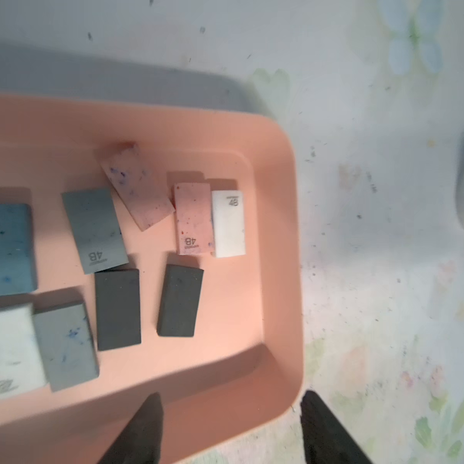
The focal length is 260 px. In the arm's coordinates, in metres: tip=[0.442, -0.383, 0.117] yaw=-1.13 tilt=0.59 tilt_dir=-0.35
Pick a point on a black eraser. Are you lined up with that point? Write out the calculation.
Black eraser: pixel (118, 284)
Going straight down, the gripper lands at: (175, 320)
Offset right in the picture: about -0.035 m
Offset up in the picture: about 0.027 m
Picture right, in the arm's axes = (cos(yaw), sin(yaw)) = (cos(-1.13), sin(-1.13)) = (0.427, -0.904)
Picture up, in the arm's axes = (-sin(yaw), cos(yaw)) = (0.904, 0.427)
Move = offset right * picture right + offset up * picture up = -0.035 * (0.427, -0.904) + 0.027 * (0.904, 0.427) = (0.009, 0.043) m
Goal = tip + move = (0.442, -0.383) + (0.009, 0.043) = (0.451, -0.340) m
Distance to move = sqrt(0.009^2 + 0.043^2) = 0.044 m
Lined up (within 0.02 m)? 0.044 >= 0.02, so no
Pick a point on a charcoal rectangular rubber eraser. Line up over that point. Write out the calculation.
Charcoal rectangular rubber eraser: pixel (182, 281)
Going straight down, the gripper lands at: (175, 320)
Offset right in the picture: about 0.005 m
Offset up in the picture: about 0.025 m
Picture right, in the arm's axes = (cos(yaw), sin(yaw)) = (cos(-1.13), sin(-1.13)) = (0.427, -0.904)
Picture up, in the arm's axes = (-sin(yaw), cos(yaw)) = (0.904, 0.427)
Move = offset right * picture right + offset up * picture up = 0.005 * (0.427, -0.904) + 0.025 * (0.904, 0.427) = (0.025, 0.006) m
Goal = tip + move = (0.442, -0.383) + (0.025, 0.006) = (0.467, -0.377) m
Distance to move = sqrt(0.025^2 + 0.006^2) = 0.026 m
Lined up to begin with (within 0.02 m)? 0.026 >= 0.02, so no
